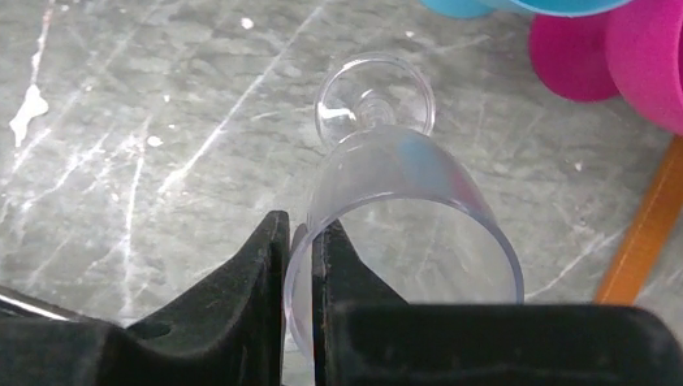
How far is the spot at pixel 514,76 from me, looking through this camera in metres? A rough figure will do. Just the number.
0.34
Give me the depth of the spot at pixel 225,230. (Unit: metres) A rough figure will do. Just the number.
0.37
From the camera's point of view, which is nearer: the spot at pixel 601,26 or the spot at pixel 267,315?
spot at pixel 267,315
